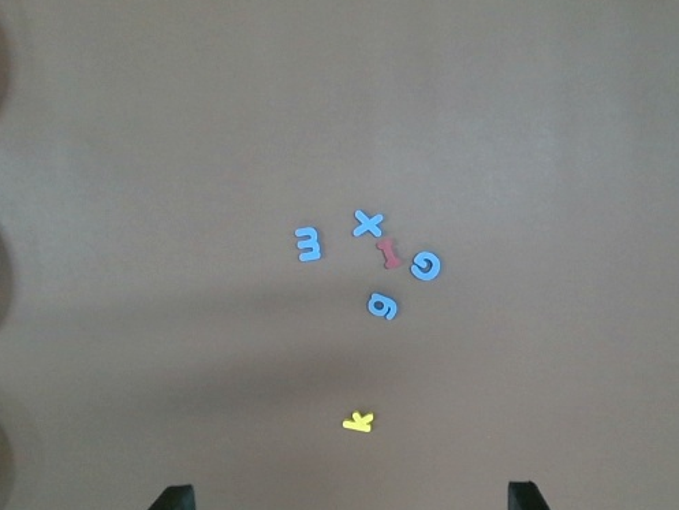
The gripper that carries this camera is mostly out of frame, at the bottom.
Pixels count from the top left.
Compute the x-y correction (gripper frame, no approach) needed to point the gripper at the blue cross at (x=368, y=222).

left 0.007 meters; up 0.095 meters

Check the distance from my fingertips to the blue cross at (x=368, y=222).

0.443 meters

